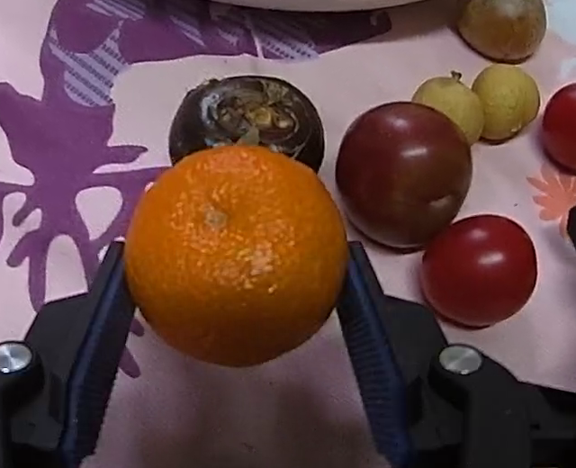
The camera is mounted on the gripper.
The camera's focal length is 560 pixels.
whether the spot at (517, 78) is farther from the viewer than the spot at (355, 466)
(Y/N)
Answer: Y.
What's the depth of the spot at (337, 448) in this frame? I need it in mm. Reply in plain English.
Answer: The depth of the spot at (337, 448) is 135mm.
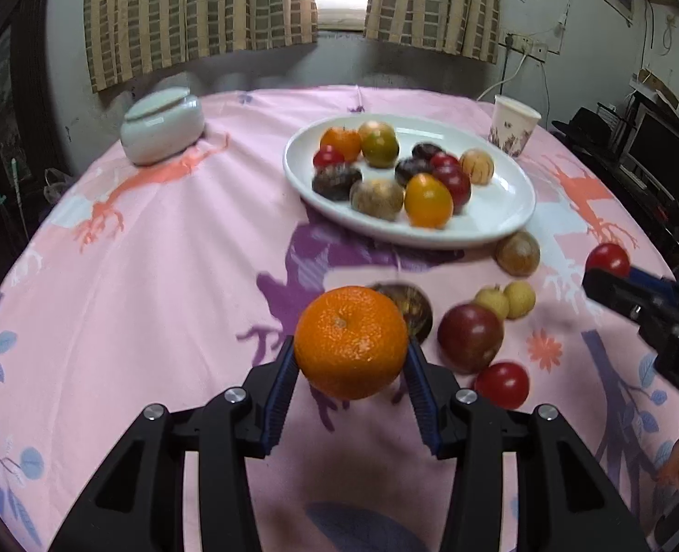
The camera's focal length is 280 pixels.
whether the spot at (313, 48) is farther from the viewer than the spot at (502, 127)
(Y/N)
Answer: Y.
What's the depth of the spot at (287, 307) in this frame? I need it in mm. Reply in plain English.
Answer: The depth of the spot at (287, 307) is 180mm.
